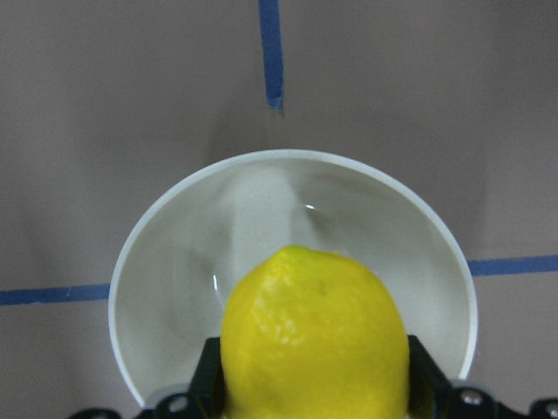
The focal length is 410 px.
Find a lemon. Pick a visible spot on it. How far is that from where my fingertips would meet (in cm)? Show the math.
Where the fingertips would meet: at (310, 356), depth ≈ 16.0 cm
Lemon: at (314, 335), depth ≈ 12.3 cm
Ahead = object depth - fingertip depth = 12.3 - 16.0 = -3.7 cm
Right of the fingertips ≈ -0.2 cm
Down from the fingertips ≈ -2.0 cm
Distance = √(ahead² + right² + down²) = √((-3.7)² + (-0.2)² + (-2.0)²) = 4.2 cm
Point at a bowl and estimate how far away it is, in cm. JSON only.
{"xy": [175, 263], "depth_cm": 21.0}
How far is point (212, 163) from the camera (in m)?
0.224
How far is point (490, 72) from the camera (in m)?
0.202
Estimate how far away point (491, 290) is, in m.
0.231
